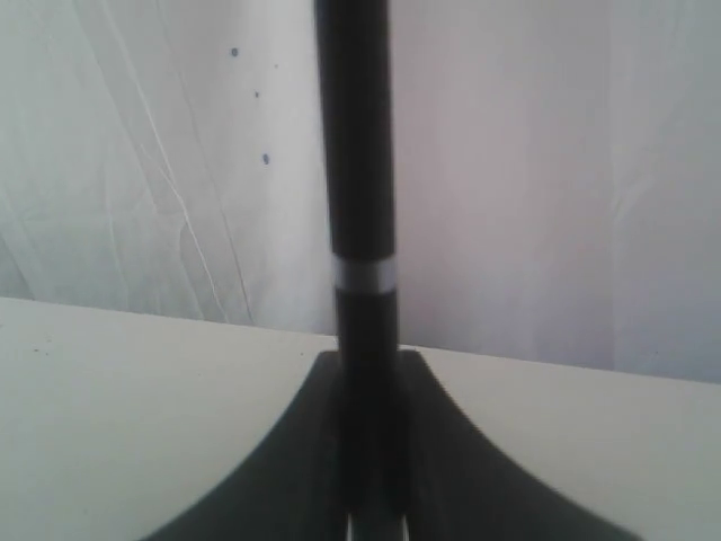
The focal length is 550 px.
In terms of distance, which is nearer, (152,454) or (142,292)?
(152,454)

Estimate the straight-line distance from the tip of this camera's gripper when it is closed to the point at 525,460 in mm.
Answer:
283

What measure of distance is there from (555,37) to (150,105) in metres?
0.420

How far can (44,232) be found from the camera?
2.652 feet

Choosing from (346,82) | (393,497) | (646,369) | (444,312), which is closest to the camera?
(346,82)

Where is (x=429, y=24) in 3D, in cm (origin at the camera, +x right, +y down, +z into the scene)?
(5.5, -17.3, 43.3)

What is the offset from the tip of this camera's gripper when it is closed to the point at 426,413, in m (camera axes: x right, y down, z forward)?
(0.009, -0.007, -0.031)

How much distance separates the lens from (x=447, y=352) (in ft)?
1.547

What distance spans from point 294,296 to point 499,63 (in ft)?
1.116

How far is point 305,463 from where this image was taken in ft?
0.253

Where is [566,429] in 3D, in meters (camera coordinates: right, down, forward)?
(0.139, 0.123, 0.377)

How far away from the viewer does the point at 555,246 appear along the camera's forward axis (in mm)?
484

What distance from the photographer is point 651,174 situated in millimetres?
425

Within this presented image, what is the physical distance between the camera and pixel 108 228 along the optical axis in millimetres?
737

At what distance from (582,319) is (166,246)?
1.616 ft

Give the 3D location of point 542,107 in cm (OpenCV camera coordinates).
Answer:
(14.1, -10.8, 43.1)

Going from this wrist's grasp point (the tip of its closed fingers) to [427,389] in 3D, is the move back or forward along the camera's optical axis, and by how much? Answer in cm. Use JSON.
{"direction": "back", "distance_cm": 2.3}

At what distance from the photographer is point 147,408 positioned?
1.560 feet

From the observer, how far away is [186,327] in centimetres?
58.4

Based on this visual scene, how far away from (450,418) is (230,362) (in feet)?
1.486

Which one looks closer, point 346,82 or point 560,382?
point 346,82

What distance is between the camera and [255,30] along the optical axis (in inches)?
20.02

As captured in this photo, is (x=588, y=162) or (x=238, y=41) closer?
(x=588, y=162)

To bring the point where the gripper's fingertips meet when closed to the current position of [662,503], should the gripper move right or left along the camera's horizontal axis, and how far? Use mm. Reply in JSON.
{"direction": "right", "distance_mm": 172}

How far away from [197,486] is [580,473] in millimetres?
254

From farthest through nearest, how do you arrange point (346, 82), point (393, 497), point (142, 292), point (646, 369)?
point (142, 292) → point (646, 369) → point (393, 497) → point (346, 82)

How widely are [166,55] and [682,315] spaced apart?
536 mm
